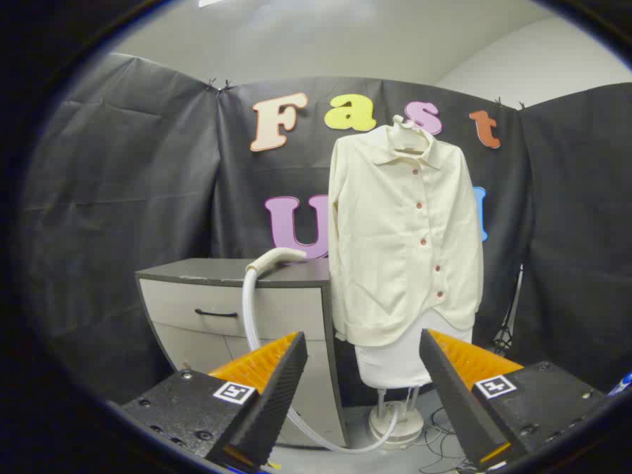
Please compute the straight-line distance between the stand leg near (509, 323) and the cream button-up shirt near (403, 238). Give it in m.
1.230
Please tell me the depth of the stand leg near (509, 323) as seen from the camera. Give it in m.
0.972
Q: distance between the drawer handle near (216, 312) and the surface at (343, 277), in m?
0.316
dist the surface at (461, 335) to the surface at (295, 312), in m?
0.445
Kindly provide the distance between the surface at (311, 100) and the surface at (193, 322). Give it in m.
1.073
